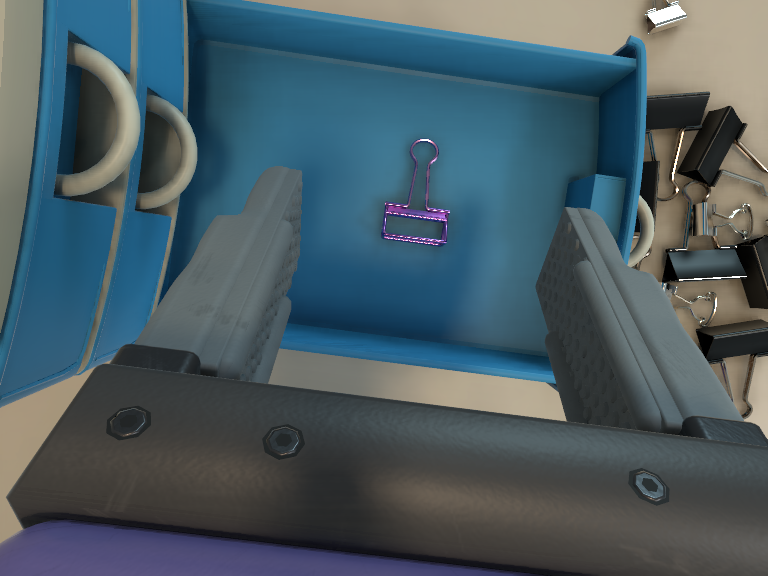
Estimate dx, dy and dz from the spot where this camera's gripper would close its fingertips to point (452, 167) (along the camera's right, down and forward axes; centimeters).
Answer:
(2.3, -4.5, 11.6)

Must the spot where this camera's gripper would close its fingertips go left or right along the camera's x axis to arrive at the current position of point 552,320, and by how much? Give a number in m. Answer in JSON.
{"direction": "right", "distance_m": 0.033}

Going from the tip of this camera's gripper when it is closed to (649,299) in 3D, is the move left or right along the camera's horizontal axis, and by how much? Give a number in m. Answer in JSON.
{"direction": "right", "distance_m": 0.044}

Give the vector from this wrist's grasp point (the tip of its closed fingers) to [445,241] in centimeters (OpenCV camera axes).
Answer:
(1.8, -0.6, 10.6)

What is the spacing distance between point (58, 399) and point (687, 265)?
0.393 m

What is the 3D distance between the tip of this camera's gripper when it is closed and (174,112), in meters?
0.105

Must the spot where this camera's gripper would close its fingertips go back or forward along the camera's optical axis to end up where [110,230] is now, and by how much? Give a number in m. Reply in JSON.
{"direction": "forward", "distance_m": 0.020}

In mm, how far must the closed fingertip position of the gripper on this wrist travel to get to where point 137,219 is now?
108

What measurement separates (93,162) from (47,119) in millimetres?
45

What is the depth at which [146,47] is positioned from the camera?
181 millimetres

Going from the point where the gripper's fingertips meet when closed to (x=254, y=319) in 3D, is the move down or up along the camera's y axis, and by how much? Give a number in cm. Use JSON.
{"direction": "down", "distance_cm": 2.2}

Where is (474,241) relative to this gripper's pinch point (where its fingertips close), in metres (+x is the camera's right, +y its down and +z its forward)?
(0.034, -0.008, 0.119)

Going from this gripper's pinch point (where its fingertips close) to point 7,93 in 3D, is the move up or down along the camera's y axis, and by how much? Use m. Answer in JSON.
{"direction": "up", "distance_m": 0.027}

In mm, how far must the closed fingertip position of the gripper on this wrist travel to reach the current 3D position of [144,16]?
123

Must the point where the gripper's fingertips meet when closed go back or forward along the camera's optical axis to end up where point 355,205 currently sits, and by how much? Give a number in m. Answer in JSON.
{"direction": "forward", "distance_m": 0.116}

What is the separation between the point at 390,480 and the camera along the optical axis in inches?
2.32

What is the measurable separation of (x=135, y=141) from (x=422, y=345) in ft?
0.538

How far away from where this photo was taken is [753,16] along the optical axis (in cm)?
32.1

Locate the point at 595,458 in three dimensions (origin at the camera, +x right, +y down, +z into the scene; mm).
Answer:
(26, 21, 65)

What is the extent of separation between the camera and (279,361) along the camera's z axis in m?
0.330
